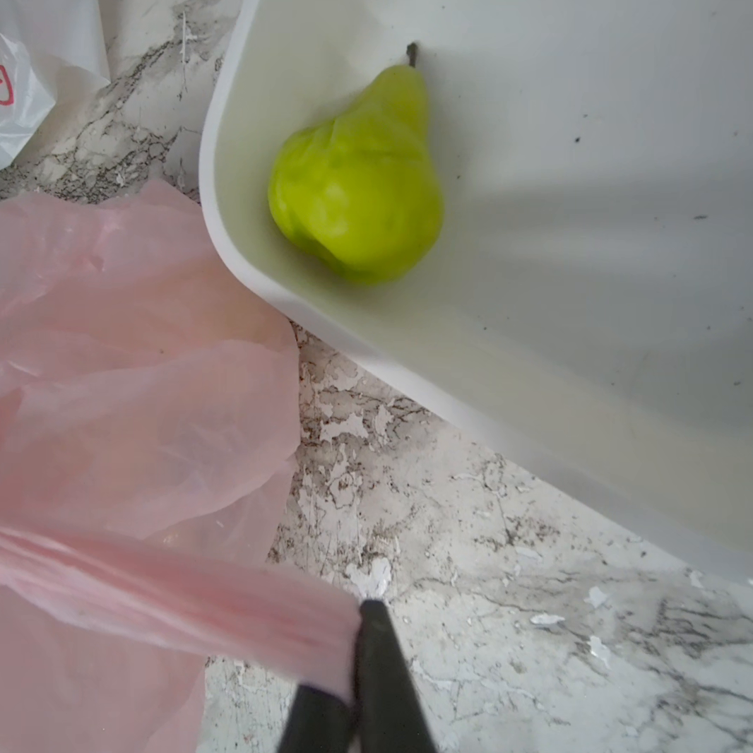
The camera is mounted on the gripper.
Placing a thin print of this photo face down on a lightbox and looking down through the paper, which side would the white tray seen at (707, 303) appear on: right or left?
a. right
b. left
b
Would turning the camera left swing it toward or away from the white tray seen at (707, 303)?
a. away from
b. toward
a
